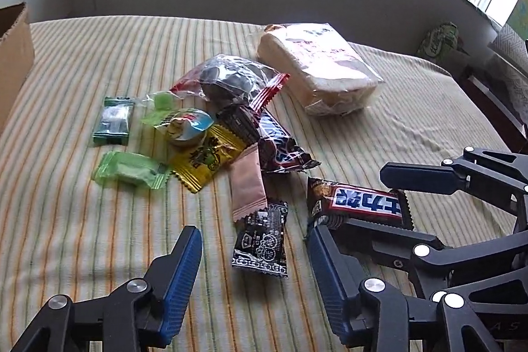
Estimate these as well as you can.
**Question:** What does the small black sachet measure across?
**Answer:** 24 mm.

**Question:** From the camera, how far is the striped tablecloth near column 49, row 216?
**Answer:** 118 mm.

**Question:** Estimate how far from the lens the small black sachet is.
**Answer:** 133 mm.

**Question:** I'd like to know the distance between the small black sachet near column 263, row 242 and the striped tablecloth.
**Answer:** 117 mm.

